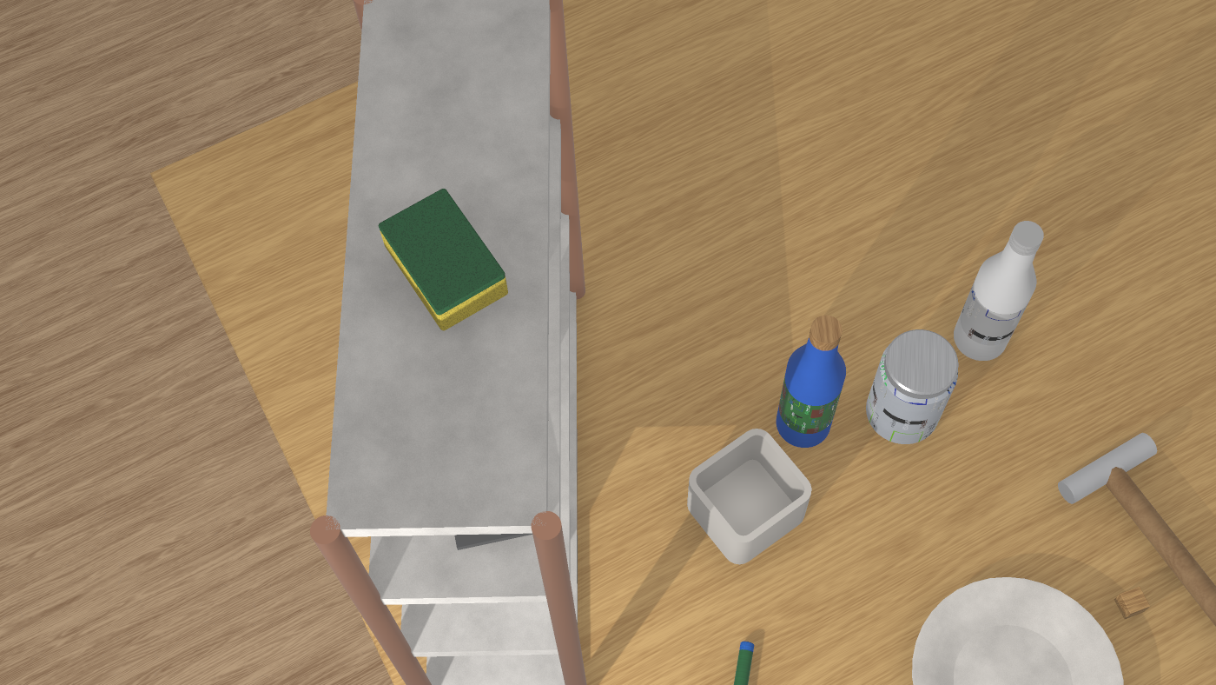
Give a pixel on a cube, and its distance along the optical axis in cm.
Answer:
(1132, 602), 150.6 cm

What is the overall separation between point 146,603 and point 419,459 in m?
1.452

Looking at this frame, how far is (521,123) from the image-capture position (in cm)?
116.4

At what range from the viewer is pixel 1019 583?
1.517 meters

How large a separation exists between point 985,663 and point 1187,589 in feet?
0.744

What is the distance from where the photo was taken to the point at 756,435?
1542 millimetres

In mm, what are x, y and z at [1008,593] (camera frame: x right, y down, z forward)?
(412, 257, 1518)

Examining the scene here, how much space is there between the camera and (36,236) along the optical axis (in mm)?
2624

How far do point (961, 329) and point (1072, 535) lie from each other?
0.249 m

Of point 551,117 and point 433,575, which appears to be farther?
point 551,117

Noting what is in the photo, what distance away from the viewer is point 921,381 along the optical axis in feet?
4.910

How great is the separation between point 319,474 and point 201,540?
2.784 ft

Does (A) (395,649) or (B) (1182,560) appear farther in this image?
(B) (1182,560)

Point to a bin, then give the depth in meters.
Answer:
(748,495), 1.585 meters

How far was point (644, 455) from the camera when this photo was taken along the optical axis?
1.611 meters

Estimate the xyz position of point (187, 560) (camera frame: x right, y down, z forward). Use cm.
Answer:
(-67.1, 34.7, 235.6)

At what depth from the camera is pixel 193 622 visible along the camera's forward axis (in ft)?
7.584

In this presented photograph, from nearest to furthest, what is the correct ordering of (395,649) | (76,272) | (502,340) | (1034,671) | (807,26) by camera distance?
(502,340)
(395,649)
(1034,671)
(807,26)
(76,272)

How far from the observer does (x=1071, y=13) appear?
1.857 meters
